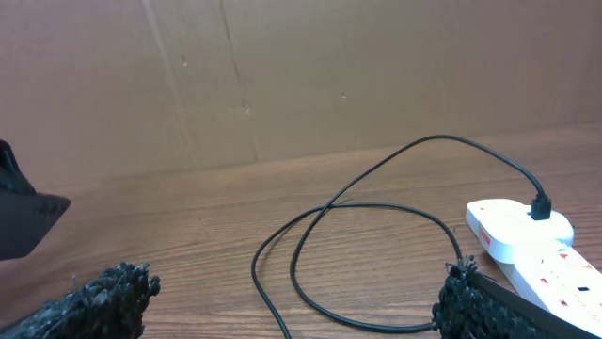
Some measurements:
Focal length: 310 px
(1) What is the remaining forward travel for the fingers to reach the power strip at (555, 279) in centimeters? Answer in JSON.
Solution: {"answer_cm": 12.4}
(2) The power strip at (555, 279) sideways from the fingers: how far in centimeters? Answer in JSON. Use signs: + is right.
Solution: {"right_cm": 21.7}
(3) Should the TCP slide left or right to align with the connector? Answer in JSON.
Solution: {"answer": "right"}
(4) Along the gripper's pointing direction, how far is the fingertip plane from the connector in centimeters? Answer in JSON.
Solution: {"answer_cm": 16.1}
